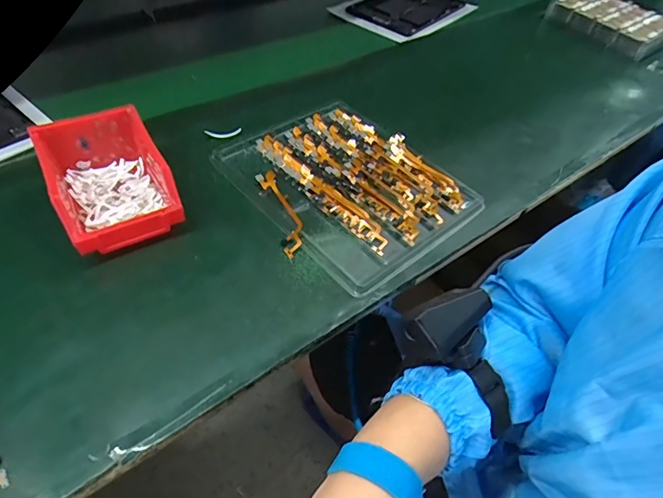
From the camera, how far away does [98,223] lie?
0.466m

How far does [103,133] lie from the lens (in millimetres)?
503

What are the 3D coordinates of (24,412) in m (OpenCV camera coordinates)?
(-0.241, 0.128, 0.344)

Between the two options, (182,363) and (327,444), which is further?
(327,444)

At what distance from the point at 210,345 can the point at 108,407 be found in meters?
0.090

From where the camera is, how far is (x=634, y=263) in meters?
0.239

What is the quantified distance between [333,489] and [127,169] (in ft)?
1.439

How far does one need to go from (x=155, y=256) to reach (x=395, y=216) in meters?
0.267

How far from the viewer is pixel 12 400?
34.9 centimetres

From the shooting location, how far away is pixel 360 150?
1.915ft

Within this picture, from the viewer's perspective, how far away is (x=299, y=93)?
67.9 centimetres

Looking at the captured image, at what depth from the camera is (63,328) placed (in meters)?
0.396

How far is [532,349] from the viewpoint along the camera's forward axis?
12.20 inches

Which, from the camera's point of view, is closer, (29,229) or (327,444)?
(29,229)

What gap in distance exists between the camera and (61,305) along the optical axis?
40.8 cm

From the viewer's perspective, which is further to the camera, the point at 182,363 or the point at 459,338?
the point at 182,363

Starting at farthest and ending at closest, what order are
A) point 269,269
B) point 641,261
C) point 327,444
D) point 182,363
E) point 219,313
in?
point 327,444, point 269,269, point 219,313, point 182,363, point 641,261

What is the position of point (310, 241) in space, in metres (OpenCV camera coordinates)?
(-0.023, -0.008, 0.476)

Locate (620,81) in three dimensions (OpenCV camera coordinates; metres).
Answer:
(0.534, -0.309, 0.812)

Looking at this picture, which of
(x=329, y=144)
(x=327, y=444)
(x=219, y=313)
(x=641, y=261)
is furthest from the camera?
(x=327, y=444)

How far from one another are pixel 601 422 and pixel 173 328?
0.331 m

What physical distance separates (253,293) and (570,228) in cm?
28.4

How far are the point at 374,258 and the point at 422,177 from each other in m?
0.154
